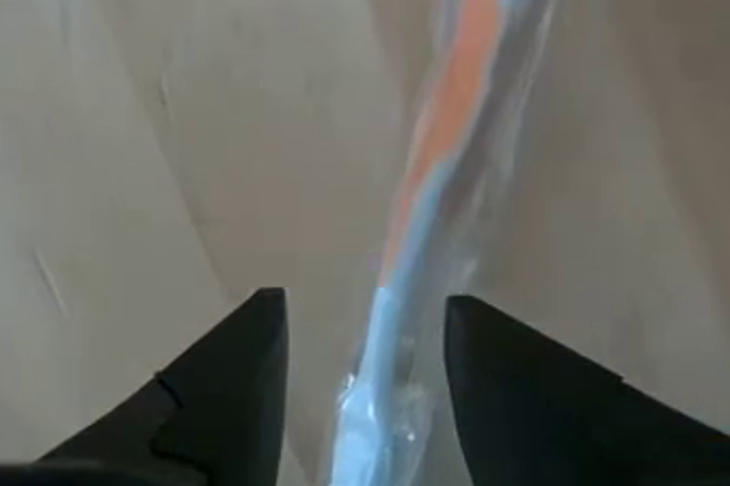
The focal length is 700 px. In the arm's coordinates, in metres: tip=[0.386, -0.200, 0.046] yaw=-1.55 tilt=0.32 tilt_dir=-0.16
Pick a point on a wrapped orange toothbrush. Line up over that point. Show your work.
Wrapped orange toothbrush: pixel (461, 171)
Spot straight below the gripper: (347, 289)
Error right in the picture ≈ 0.021 m
Error up in the picture ≈ 0.023 m
Picture right, in the arm's axes = (cos(yaw), sin(yaw)) = (cos(-1.55), sin(-1.55)) = (0.021, -1.000)
Picture up, in the arm's axes = (-sin(yaw), cos(yaw)) = (1.000, 0.021)
Move = error right · picture right + error up · picture up = 0.021 · (0.021, -1.000) + 0.023 · (1.000, 0.021) = (0.023, -0.021) m
Target = tip + move = (0.386, -0.200) + (0.023, -0.021) = (0.409, -0.221) m
Distance to move = √(0.023² + (-0.021)²) = 0.031 m
Lined up already (within 0.02 m)? 0.031 ≥ 0.02, so no
